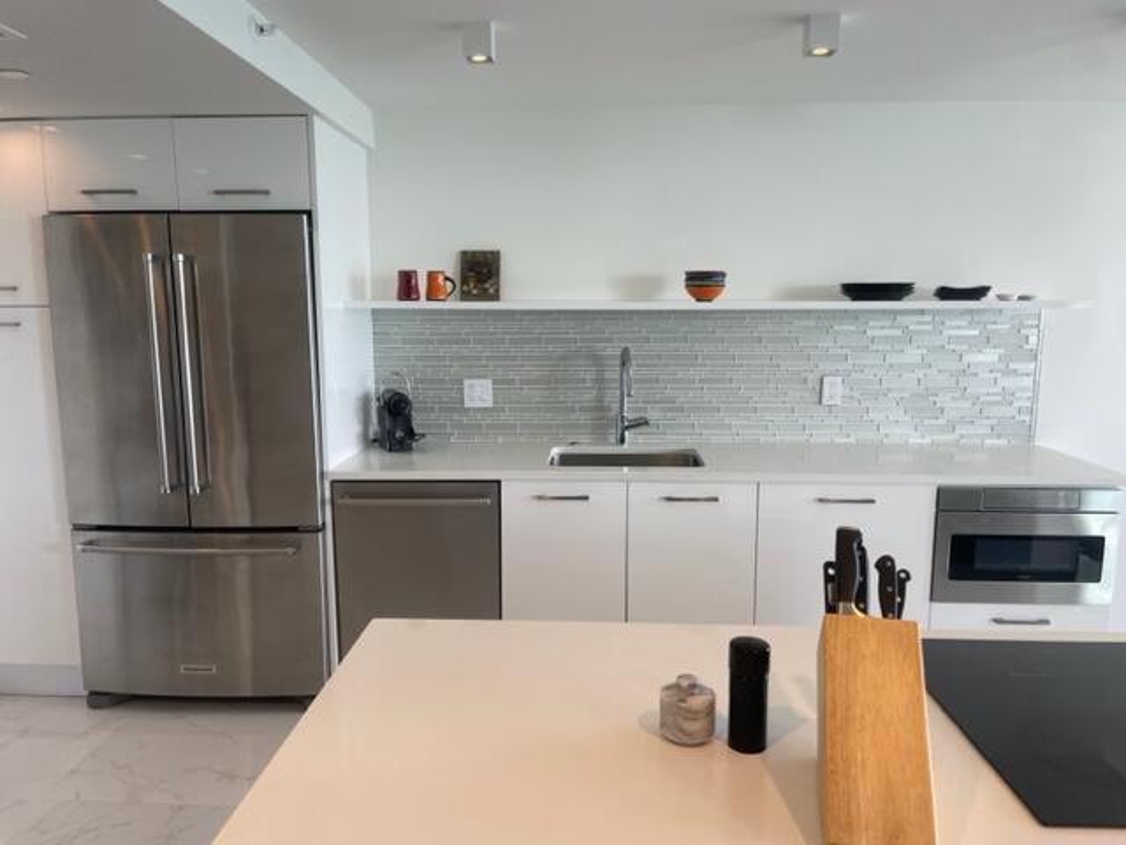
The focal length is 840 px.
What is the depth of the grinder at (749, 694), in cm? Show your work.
Edge pixels: (750, 636), (748, 753)
Real size ≈ 16.0 cm
Size in the image = √((750 - 748)² + (753 - 636)²) = 117 px
Distance from the camera = focal length · real size / size in the image = 840 · 16.0 / 117 = 114.9 cm
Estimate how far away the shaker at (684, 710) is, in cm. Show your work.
Edge pixels: (687, 673), (687, 747)
Real size ≈ 10.2 cm
Size in the image = 747 - 673 = 74 px
Distance from the camera = focal length · real size / size in the image = 840 · 10.2 / 74 = 115.8 cm
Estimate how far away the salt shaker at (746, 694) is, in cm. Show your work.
Edge pixels: (750, 636), (748, 753)
Real size ≈ 16.0 cm
Size in the image = √((750 - 748)² + (753 - 636)²) = 117 px
Distance from the camera = focal length · real size / size in the image = 840 · 16.0 / 117 = 114.9 cm
